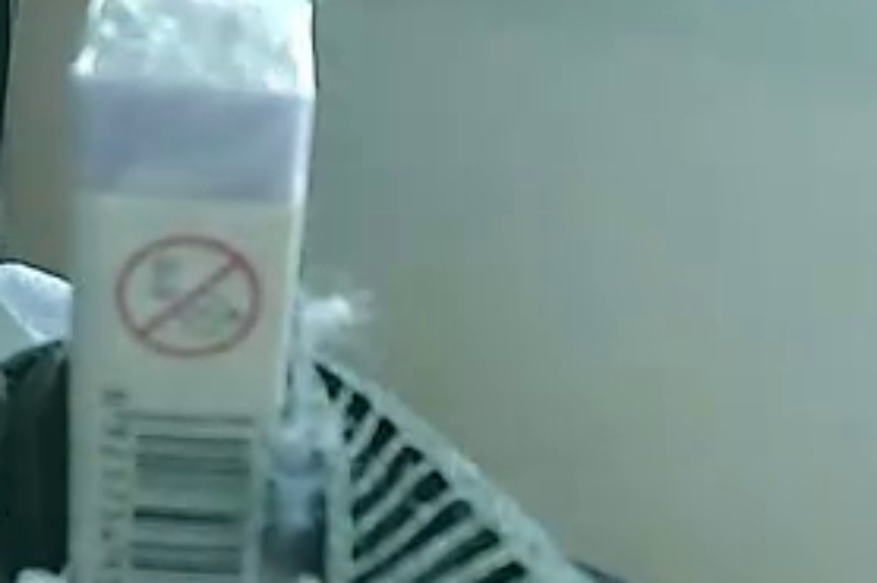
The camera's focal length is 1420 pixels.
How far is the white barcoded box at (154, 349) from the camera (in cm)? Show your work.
True size ≈ 1.6 cm
Opposite edges: (74, 348), (288, 351)
Apparent size = sqrt((288 - 74)^2 + (351 - 348)^2) = 214 px
Depth = focal length * true size / apparent size = 1420 * 1.6 / 214 = 10.6 cm
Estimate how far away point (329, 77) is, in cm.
63.3
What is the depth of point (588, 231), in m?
0.55
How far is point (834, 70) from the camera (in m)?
0.48
